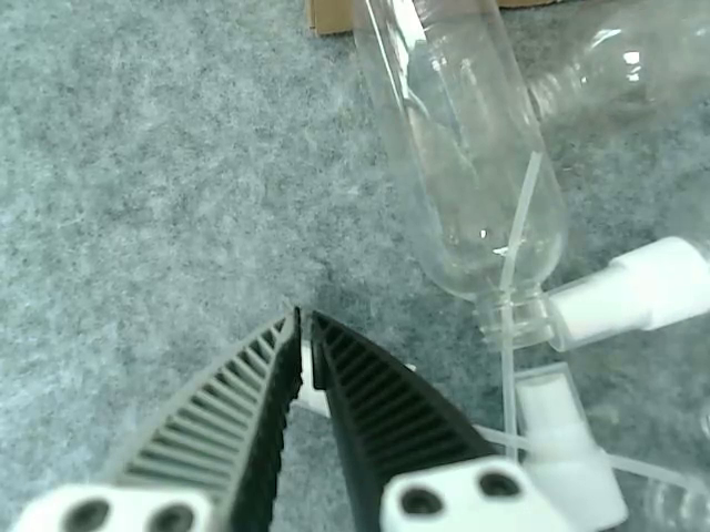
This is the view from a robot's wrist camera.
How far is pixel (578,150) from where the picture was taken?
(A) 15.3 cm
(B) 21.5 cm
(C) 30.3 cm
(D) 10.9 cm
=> A
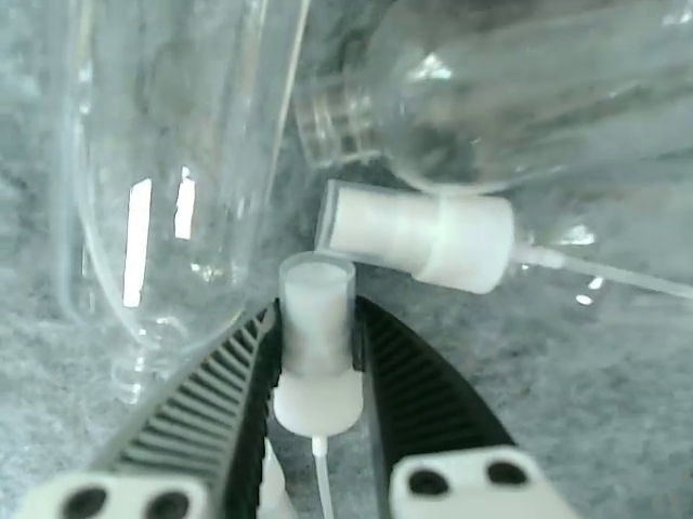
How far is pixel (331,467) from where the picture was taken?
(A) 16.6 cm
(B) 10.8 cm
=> A
